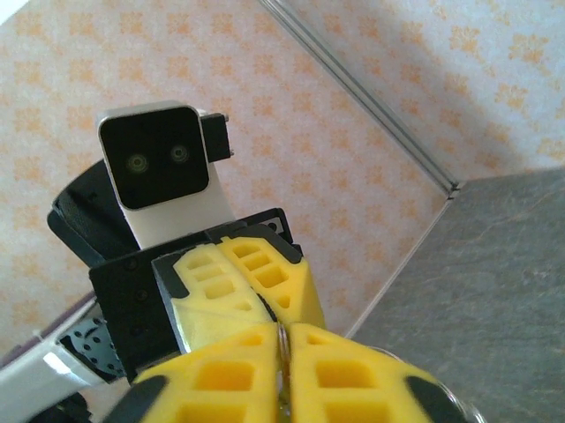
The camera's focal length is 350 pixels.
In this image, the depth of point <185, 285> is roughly 11.9 cm.
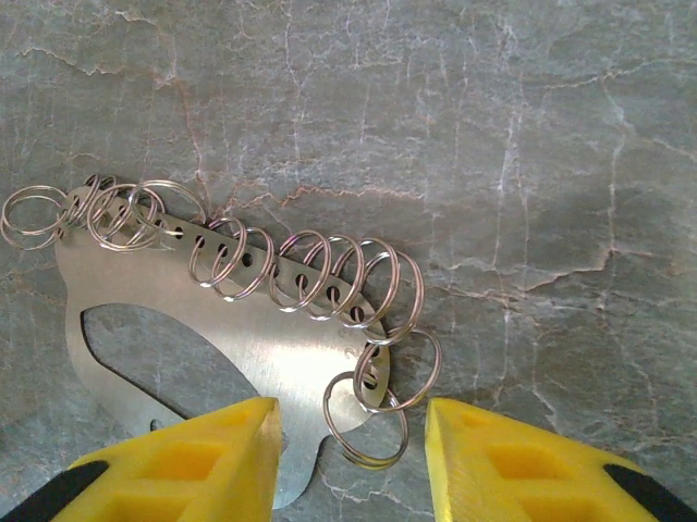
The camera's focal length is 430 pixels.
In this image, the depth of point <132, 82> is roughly 15.2 cm.
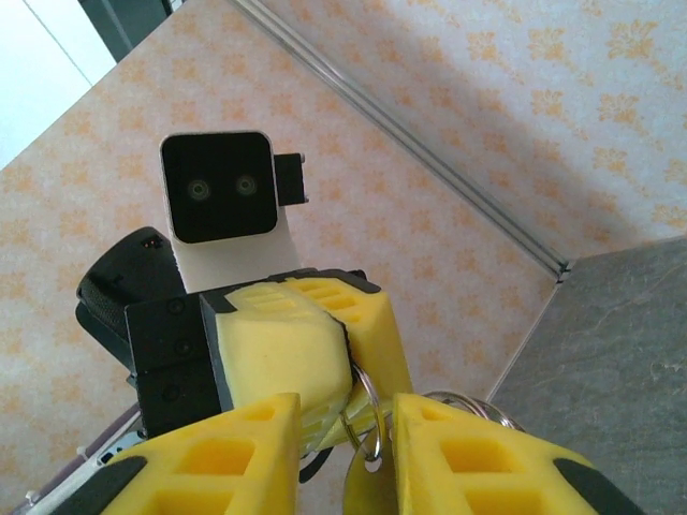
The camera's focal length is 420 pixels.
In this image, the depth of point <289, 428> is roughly 7.7 cm.
